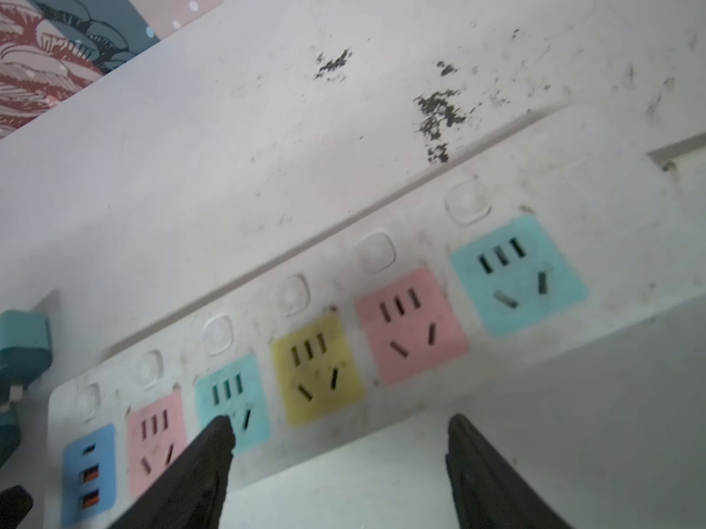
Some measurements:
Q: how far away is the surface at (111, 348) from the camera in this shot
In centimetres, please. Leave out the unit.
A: 19.6
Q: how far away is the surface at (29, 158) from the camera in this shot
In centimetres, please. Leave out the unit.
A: 30.7
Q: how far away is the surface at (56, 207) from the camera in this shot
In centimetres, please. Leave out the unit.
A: 26.4
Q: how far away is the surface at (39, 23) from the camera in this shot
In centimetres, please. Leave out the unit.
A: 29.5
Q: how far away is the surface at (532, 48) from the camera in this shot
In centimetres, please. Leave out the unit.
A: 16.9
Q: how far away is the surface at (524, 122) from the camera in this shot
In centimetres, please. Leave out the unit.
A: 15.8
